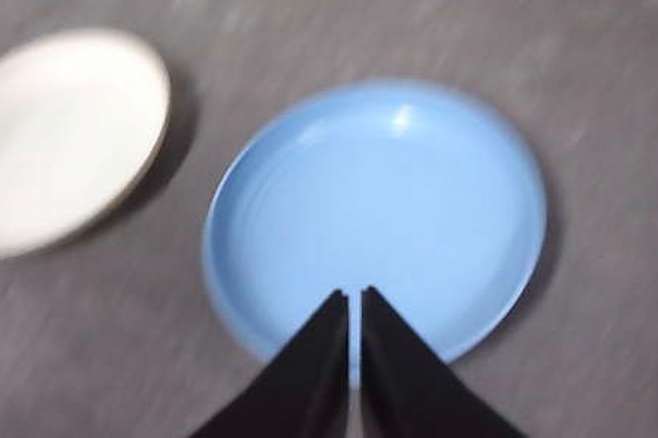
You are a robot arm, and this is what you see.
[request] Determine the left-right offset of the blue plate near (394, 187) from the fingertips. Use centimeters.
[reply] 2.7 centimeters right.
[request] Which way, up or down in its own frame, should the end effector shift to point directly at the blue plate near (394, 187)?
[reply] You'd move down.
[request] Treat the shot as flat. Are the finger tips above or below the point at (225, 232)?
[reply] The finger tips appear below the point at (225, 232) in the shot.
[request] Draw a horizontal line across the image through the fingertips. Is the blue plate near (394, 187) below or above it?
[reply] In the image, the blue plate near (394, 187) is above the fingertips.
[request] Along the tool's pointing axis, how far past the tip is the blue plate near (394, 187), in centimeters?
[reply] That'd be 28.4 centimeters.
